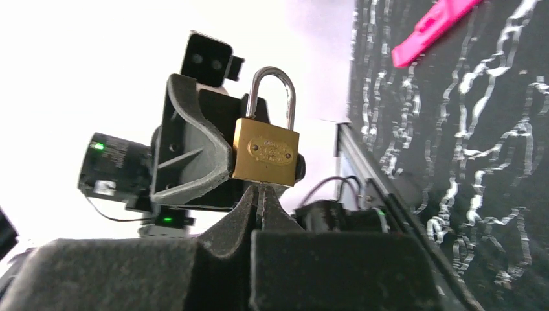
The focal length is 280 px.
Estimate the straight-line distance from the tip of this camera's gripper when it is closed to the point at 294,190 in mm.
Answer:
657

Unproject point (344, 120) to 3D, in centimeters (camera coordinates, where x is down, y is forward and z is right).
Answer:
(-9.2, 68.8, 16.9)

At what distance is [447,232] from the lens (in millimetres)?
306

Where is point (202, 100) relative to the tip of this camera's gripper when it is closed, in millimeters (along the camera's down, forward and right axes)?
(-65, 83, -52)

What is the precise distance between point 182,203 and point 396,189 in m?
0.345

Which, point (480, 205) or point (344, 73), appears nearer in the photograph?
point (480, 205)

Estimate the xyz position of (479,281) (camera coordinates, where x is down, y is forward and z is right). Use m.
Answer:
(0.116, 0.263, 0.194)

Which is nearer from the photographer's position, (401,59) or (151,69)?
(401,59)

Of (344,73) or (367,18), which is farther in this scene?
(344,73)

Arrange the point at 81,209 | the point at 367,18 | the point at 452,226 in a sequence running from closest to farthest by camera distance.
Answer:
the point at 452,226, the point at 367,18, the point at 81,209

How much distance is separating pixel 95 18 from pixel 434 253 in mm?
724

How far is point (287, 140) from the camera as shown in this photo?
150 millimetres

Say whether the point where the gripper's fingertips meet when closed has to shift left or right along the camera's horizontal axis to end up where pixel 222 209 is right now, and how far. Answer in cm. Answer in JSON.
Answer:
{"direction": "left", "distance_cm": 3.4}

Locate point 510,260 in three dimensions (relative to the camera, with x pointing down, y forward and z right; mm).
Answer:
(83, 226, 192)

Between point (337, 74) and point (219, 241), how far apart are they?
63.2cm

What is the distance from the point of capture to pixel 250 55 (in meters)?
0.617

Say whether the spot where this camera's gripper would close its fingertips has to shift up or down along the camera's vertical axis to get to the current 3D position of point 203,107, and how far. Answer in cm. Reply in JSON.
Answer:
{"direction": "up", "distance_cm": 6.0}

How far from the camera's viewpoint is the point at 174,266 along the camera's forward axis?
32 millimetres

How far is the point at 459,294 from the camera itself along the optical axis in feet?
0.963

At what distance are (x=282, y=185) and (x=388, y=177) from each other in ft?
1.137

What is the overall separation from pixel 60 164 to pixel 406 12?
2.753ft

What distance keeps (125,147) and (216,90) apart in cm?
10.0

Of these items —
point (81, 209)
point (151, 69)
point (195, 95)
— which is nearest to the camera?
point (195, 95)

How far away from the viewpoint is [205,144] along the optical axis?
0.543 feet

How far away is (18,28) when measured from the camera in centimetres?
57.1

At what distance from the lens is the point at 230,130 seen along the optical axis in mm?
236

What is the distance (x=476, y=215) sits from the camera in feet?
0.854
